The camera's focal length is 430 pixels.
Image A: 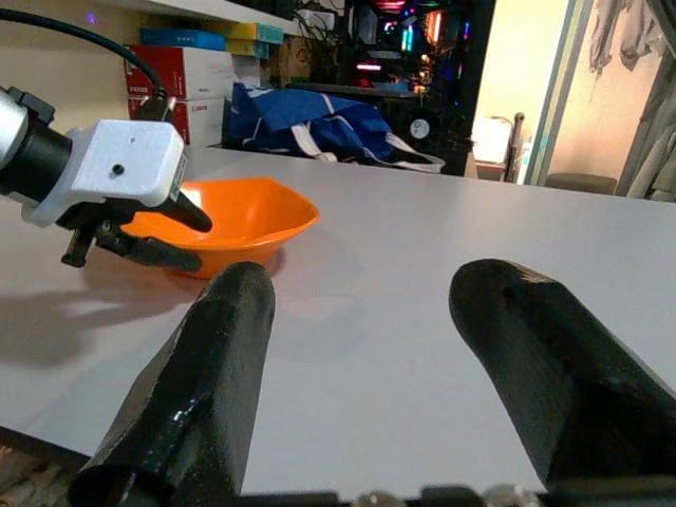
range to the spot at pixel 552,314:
7.2 centimetres
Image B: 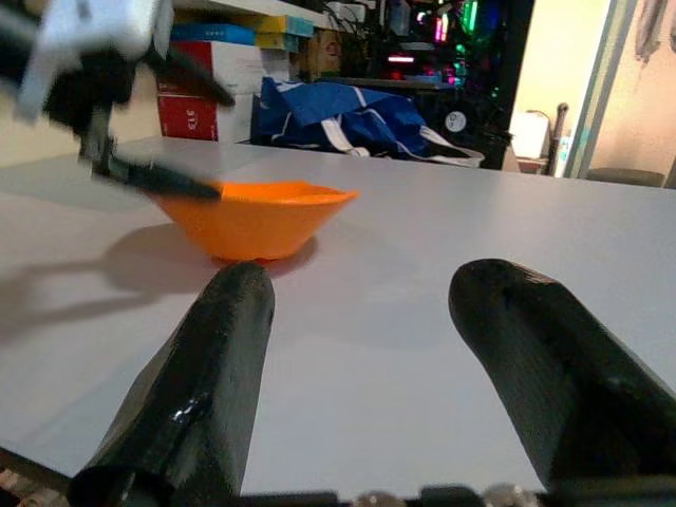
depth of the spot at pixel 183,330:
6.9 centimetres
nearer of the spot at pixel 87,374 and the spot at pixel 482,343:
the spot at pixel 482,343
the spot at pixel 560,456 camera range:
6.8 centimetres
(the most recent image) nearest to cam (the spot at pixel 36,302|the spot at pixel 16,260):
the spot at pixel 36,302
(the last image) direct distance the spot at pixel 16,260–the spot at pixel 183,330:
38.2 centimetres
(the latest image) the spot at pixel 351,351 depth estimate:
26.0 centimetres
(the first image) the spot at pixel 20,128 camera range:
22.3 centimetres
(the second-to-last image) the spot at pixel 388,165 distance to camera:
90.3 centimetres
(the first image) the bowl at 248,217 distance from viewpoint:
46.1 centimetres
